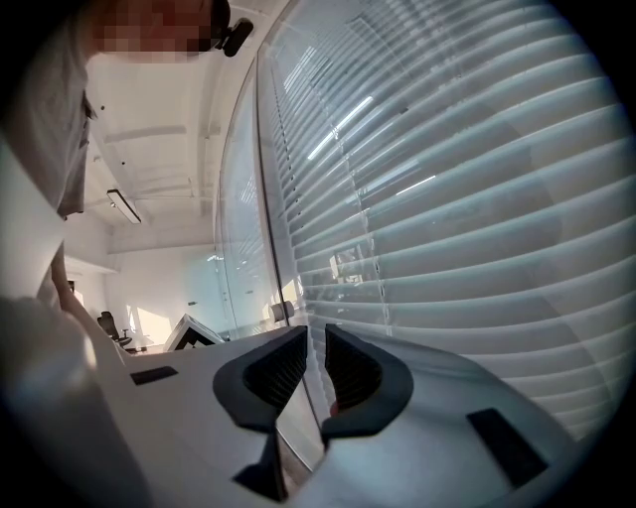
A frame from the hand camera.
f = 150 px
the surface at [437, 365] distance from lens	9 cm
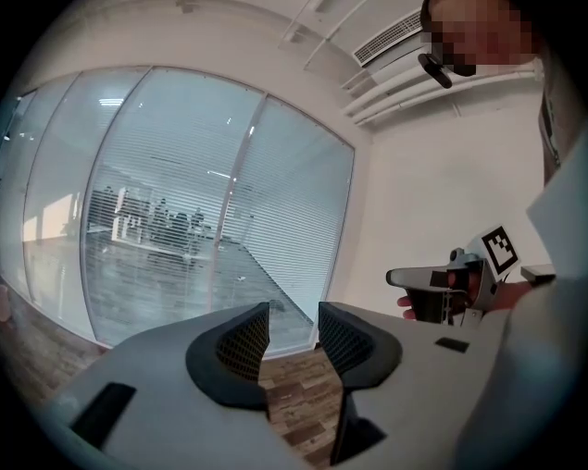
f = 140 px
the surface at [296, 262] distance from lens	121 cm
